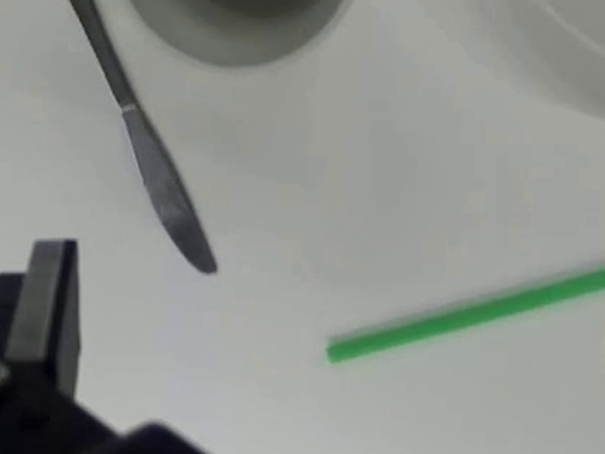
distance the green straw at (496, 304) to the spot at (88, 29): 0.226m
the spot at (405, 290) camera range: 0.474m
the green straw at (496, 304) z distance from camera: 0.473m
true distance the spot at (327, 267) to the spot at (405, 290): 0.037m
